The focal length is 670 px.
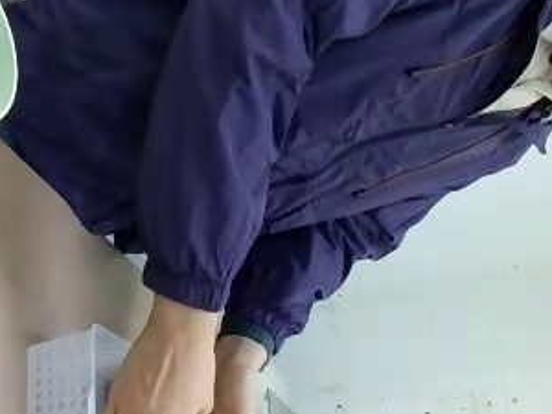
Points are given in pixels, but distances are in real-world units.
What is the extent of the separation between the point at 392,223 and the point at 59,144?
41.1 centimetres

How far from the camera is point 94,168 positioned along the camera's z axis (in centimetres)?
69.4

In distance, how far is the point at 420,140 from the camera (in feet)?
2.27

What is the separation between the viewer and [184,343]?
531 mm

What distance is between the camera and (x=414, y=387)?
3.52 metres

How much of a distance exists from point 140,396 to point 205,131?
21.9cm

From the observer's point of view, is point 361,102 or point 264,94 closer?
point 264,94

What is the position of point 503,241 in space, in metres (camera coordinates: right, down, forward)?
(1.215, 0.161, 3.425)

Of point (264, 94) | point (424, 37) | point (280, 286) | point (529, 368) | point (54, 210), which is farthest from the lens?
point (529, 368)

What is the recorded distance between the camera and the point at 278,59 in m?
0.52

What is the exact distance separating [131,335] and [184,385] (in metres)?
0.31

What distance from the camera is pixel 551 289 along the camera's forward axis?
3.56 metres

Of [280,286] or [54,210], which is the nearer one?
[54,210]

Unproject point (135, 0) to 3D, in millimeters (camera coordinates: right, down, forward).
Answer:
(-130, -201, 615)

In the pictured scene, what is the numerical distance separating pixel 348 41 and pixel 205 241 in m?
0.24

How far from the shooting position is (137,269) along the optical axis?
0.89 m

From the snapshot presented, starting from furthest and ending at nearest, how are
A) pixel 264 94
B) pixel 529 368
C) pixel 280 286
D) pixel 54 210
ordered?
pixel 529 368 → pixel 280 286 → pixel 54 210 → pixel 264 94

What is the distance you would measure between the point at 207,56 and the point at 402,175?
0.992ft

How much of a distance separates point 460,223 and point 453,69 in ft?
9.18

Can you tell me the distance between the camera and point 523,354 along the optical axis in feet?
11.29

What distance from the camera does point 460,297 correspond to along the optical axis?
145.51 inches

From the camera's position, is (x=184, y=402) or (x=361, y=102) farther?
(x=361, y=102)

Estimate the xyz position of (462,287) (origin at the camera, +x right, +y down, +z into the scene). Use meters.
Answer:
(1.078, 0.439, 3.715)
